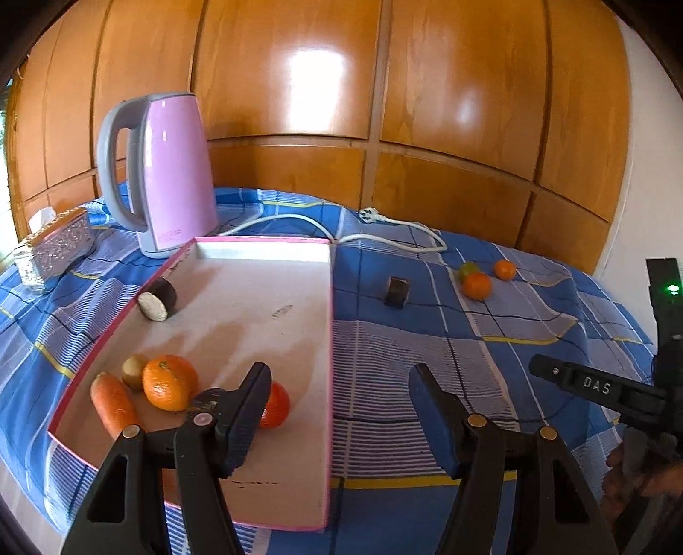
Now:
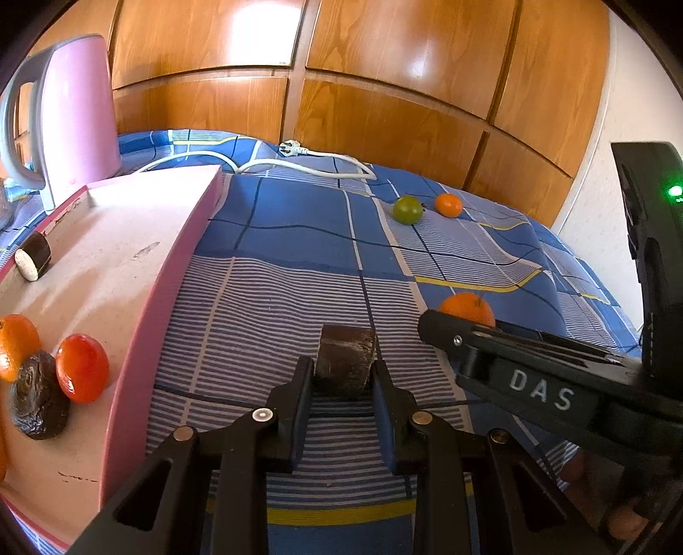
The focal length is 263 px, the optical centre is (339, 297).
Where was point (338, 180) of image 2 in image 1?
[418, 253]
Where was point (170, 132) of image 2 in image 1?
[259, 192]
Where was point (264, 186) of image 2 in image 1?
[364, 259]
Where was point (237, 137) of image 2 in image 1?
[323, 203]
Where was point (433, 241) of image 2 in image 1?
[493, 304]
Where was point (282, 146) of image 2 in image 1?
[362, 213]
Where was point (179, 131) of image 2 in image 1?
[268, 192]
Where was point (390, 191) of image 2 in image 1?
[458, 258]
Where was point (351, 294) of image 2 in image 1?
[443, 351]
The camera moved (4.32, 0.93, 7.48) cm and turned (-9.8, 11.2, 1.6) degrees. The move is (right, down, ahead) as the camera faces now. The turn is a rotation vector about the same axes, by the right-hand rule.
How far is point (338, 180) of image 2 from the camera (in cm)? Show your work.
Same point in image 1: (418, 253)
Lens distortion: too large to triangulate
Estimated depth ~ 31.9 cm
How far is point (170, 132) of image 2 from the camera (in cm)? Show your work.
Same point in image 1: (259, 192)
Lens distortion: too large to triangulate
Estimated depth ~ 31.3 cm
